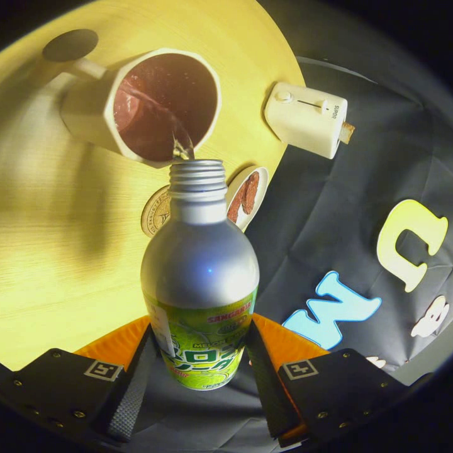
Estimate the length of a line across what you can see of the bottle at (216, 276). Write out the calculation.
True size ~ 5.6 cm
Endpoints: (142, 263), (257, 284)
Size in pixels = sqrt((257 - 142)**2 + (284 - 263)**2) = 117 px
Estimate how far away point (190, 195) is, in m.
0.085
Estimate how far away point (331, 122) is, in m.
0.260
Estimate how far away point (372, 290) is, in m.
0.499
